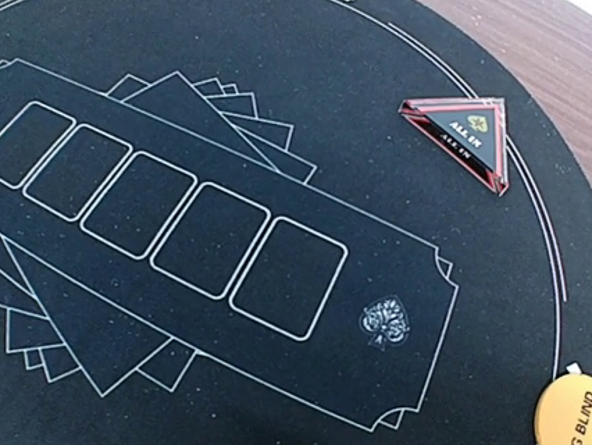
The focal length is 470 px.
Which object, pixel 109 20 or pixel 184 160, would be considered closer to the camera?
pixel 184 160

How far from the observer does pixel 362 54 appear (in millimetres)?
264

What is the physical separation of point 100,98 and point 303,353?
158 mm

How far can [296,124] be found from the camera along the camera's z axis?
8.94 inches

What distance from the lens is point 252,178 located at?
0.21 metres

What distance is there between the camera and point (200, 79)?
234mm

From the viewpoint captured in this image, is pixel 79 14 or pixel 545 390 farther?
pixel 79 14

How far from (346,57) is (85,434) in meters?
0.23

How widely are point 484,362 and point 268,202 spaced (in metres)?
0.11

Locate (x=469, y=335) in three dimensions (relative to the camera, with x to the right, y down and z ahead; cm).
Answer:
(7.2, 4.7, 18.3)

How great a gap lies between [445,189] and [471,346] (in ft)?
0.26

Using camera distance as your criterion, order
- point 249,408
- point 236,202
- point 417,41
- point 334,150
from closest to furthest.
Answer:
point 249,408, point 236,202, point 334,150, point 417,41

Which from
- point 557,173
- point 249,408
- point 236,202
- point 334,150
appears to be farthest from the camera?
point 557,173

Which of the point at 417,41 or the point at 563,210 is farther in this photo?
the point at 417,41

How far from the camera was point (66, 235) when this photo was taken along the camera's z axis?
0.588 feet

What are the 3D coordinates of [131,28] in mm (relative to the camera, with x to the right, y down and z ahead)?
(-97, -113, 250)

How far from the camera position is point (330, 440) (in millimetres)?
154

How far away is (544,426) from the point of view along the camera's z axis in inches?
6.39

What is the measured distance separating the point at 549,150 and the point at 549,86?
7.3 cm

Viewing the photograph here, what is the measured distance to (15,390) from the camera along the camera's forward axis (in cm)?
14.5

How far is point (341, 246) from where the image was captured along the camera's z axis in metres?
0.20

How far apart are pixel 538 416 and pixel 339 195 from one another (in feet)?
0.42

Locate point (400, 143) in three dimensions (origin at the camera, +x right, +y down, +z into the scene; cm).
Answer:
(5.2, -4.0, 23.1)
